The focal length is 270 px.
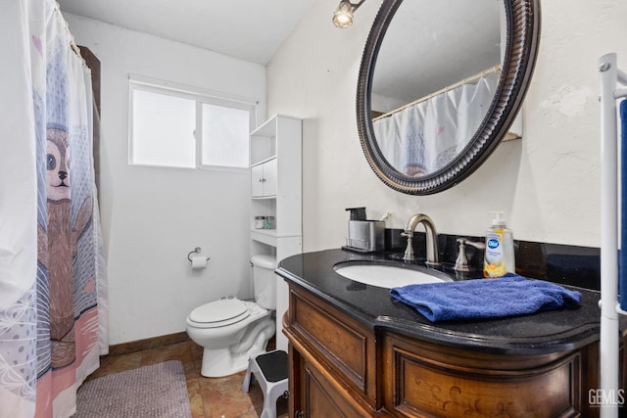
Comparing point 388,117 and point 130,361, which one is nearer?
point 388,117

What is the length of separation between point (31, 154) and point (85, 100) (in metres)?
0.99

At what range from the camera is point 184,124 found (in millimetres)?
2324

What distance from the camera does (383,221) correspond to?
3.95 ft

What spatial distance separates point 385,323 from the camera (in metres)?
0.50

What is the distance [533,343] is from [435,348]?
0.14m

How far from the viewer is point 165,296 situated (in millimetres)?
2168

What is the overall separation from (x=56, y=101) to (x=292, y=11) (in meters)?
1.53

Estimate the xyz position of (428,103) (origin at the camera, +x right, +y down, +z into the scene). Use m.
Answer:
(0.44, -0.40, 1.03)

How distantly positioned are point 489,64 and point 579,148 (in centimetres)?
36

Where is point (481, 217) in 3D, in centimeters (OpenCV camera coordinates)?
(55, 3, 88)

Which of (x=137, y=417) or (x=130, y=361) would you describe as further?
(x=130, y=361)

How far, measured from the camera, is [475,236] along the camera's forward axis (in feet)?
2.92

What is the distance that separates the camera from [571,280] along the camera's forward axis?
67 cm

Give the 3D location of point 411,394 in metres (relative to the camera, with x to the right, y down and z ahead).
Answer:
(0.18, 0.33, 0.48)

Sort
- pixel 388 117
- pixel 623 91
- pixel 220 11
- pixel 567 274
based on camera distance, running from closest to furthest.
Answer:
1. pixel 623 91
2. pixel 567 274
3. pixel 388 117
4. pixel 220 11

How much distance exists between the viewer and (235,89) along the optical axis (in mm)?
2463

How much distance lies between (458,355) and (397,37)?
48.3 inches

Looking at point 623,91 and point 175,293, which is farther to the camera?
point 175,293

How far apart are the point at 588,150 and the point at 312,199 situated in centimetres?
135

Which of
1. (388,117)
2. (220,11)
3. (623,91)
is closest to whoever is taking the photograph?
(623,91)

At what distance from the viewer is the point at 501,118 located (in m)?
0.77

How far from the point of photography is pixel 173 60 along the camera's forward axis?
7.29ft
